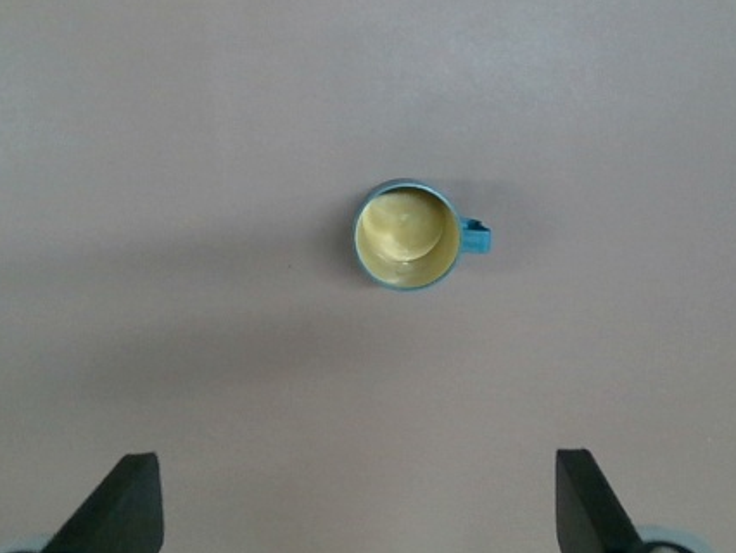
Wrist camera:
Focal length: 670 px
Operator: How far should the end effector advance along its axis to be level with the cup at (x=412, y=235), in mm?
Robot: 433
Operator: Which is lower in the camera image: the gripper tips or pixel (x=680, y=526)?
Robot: Pixel (x=680, y=526)
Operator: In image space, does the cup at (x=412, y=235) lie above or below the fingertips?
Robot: Above
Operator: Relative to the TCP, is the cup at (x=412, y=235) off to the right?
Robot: Yes
